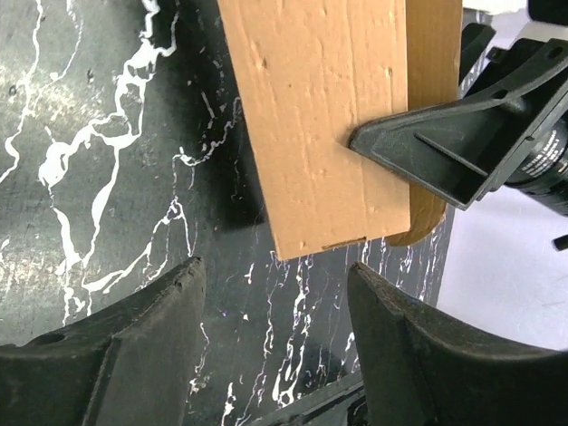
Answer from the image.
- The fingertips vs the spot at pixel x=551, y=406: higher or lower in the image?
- higher
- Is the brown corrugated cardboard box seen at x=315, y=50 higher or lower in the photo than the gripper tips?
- higher
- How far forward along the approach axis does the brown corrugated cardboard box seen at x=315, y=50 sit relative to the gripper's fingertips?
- about 112 mm
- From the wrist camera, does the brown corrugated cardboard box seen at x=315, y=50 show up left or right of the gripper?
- right
